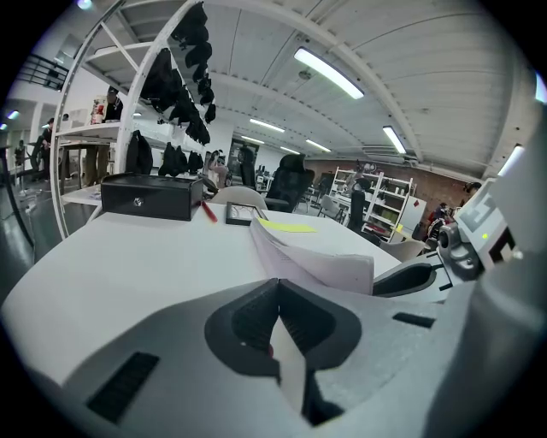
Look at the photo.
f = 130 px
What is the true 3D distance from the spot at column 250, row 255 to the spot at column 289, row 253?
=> 65 mm.
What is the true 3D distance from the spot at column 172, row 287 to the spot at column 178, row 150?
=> 1119 mm.
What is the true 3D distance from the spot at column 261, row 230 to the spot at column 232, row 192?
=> 478 mm.
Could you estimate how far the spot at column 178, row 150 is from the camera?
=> 803 mm.
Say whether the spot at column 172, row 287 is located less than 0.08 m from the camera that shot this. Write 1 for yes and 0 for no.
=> 0
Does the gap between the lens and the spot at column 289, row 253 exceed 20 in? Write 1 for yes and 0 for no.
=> 0
